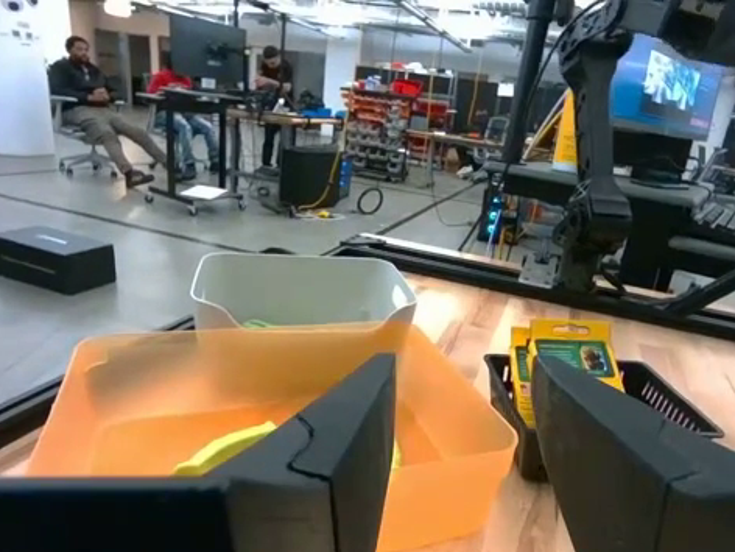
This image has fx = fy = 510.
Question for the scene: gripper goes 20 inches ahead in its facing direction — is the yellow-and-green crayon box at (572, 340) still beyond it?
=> No
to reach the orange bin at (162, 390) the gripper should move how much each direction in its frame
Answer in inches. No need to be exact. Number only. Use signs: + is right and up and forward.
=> [-8, -6, 9]
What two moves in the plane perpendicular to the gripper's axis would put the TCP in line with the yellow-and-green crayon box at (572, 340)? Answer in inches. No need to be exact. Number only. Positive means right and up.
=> [5, -5]
